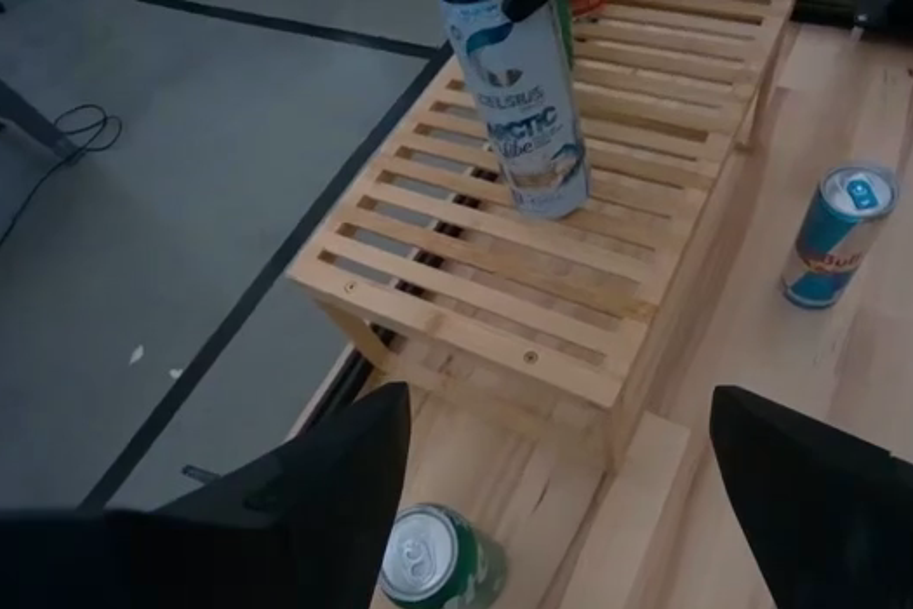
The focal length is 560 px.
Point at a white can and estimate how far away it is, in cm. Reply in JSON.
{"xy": [510, 53], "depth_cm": 27.6}
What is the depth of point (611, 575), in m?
0.43
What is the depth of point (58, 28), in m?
2.87
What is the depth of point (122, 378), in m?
1.69
